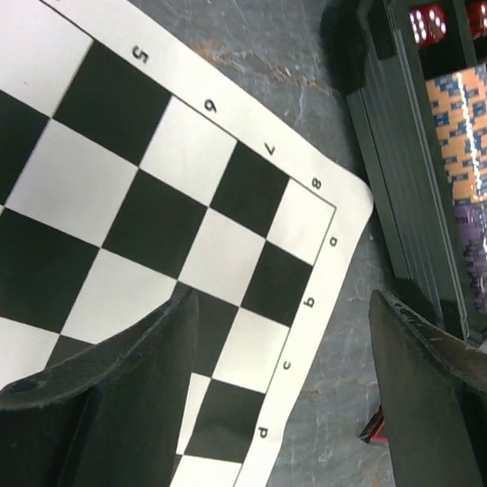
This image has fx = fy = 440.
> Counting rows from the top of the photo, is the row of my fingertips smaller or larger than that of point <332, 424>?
Smaller.
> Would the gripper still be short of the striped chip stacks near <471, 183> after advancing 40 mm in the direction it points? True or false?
True.
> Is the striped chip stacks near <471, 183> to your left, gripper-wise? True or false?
False.
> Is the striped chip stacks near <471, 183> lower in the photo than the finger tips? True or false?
False.
